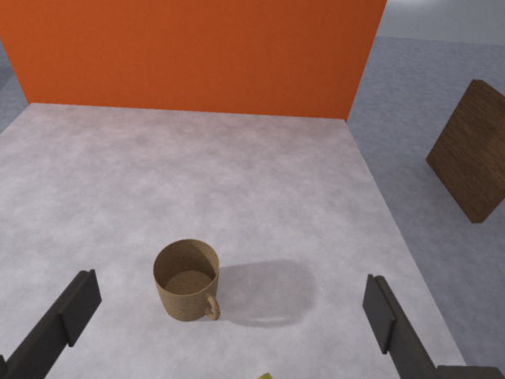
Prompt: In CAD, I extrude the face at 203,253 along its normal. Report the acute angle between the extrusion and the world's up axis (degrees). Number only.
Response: 88

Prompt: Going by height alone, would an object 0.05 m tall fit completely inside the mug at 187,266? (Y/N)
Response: Y

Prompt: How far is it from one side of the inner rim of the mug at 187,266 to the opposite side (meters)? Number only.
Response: 0.10

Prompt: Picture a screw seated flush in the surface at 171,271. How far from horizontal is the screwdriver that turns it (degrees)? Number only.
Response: 5

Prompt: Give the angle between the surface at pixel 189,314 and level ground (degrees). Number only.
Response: 86

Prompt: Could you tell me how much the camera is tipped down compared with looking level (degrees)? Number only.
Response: 43

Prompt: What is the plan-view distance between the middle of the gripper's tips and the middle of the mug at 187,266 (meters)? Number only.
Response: 0.21

